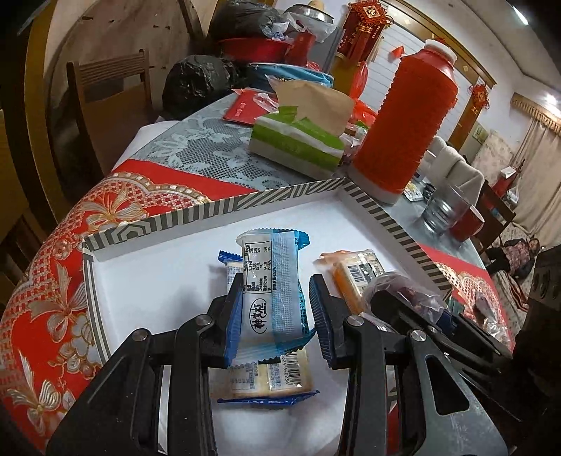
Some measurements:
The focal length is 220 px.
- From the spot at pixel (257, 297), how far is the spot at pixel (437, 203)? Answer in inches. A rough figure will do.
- About 17 inches
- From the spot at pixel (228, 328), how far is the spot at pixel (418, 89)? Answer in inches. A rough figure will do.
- About 16 inches
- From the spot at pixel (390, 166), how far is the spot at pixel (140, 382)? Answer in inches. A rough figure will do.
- About 17 inches
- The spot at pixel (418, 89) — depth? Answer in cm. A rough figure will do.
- About 25 centimeters
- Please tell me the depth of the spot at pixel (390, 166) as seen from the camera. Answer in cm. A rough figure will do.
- About 35 centimeters
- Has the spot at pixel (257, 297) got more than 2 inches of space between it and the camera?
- Yes
